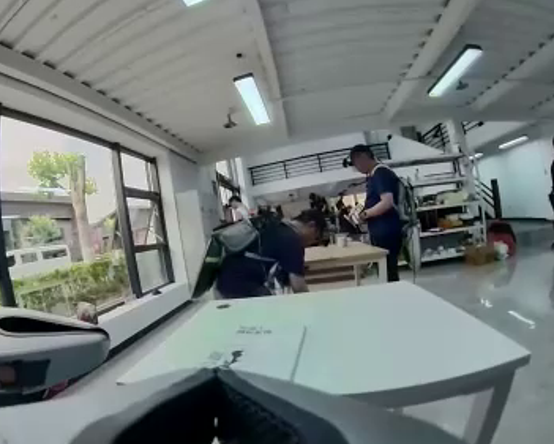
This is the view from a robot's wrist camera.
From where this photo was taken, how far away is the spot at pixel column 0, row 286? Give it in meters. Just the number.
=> 1.029
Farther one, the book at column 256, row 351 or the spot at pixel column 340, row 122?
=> spot at pixel column 340, row 122
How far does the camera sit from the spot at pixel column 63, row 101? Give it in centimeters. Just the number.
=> 169.7
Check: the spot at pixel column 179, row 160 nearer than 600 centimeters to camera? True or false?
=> true
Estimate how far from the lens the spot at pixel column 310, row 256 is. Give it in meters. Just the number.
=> 1.998
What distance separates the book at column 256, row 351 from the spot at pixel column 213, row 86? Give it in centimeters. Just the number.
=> 312.8
